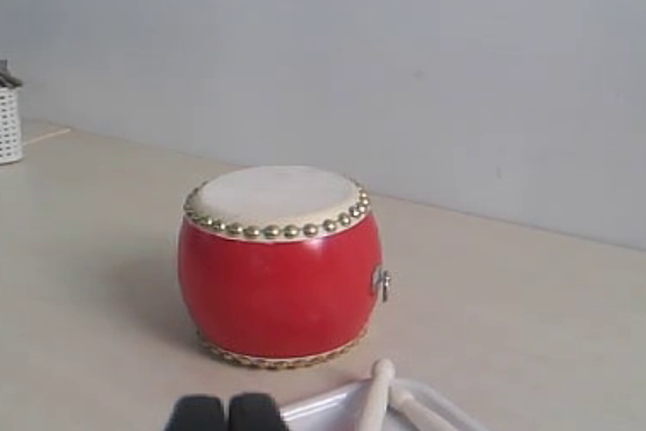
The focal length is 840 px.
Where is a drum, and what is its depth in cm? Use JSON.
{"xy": [282, 277], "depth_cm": 51.7}
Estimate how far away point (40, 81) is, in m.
1.184
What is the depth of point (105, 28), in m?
1.046
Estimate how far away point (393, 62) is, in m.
0.778
